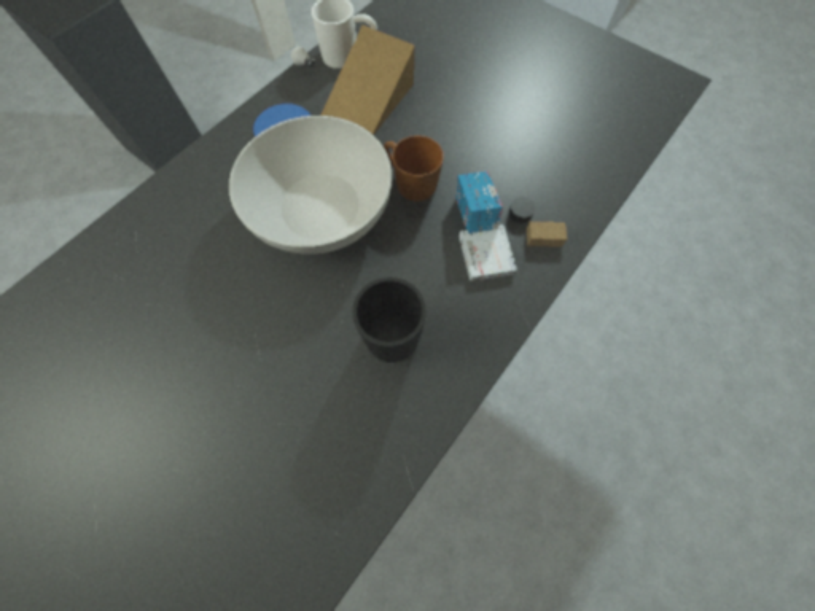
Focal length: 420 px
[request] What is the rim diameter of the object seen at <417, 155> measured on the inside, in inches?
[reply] 2.9
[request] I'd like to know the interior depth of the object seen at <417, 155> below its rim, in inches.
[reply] 2.5
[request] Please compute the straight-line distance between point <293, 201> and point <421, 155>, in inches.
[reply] 8.5
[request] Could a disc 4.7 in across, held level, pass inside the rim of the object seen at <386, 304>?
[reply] No.
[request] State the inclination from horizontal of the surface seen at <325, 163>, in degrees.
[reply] 33
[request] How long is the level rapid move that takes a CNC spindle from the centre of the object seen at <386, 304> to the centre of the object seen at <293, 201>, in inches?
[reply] 9.6
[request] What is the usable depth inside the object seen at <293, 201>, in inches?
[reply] 2.7
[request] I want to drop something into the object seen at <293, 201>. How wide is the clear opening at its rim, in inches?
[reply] 8.8
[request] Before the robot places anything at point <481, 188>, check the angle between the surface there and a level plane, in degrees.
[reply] 12
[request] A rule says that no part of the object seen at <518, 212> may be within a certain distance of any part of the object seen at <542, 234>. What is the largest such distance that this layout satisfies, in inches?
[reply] 0.4
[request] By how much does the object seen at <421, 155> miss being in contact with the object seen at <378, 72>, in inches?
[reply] 2.6
